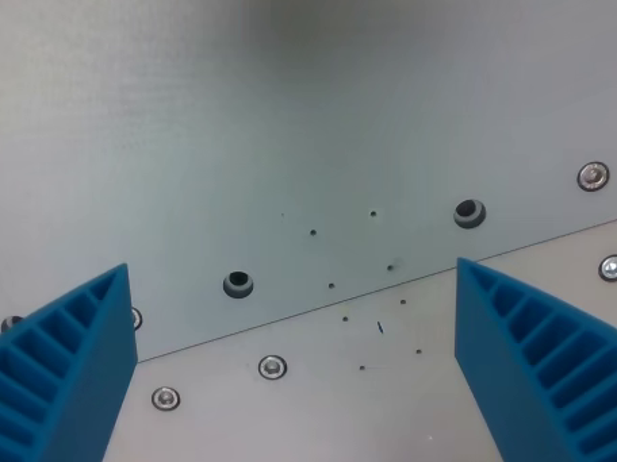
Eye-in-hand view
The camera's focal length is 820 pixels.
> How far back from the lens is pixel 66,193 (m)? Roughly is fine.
0.44 m
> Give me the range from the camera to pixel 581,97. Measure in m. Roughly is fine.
0.43 m
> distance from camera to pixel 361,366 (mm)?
488 mm
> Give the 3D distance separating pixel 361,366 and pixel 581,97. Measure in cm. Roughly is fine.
19 cm
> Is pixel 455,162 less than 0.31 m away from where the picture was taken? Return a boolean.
false
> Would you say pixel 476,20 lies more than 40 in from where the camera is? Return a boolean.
false
